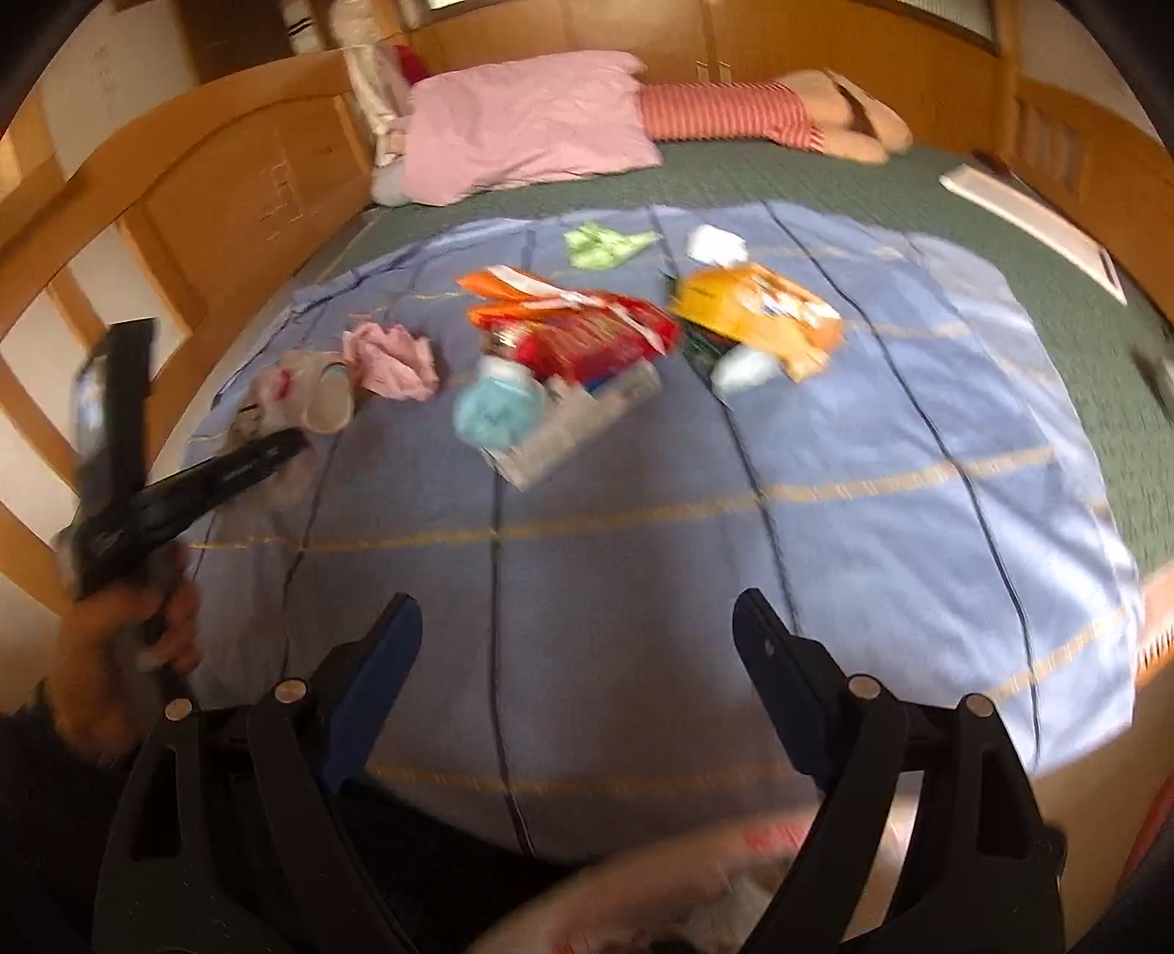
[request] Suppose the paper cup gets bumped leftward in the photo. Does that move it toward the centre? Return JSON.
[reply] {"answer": "no"}
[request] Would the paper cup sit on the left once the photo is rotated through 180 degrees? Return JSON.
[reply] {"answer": "no"}
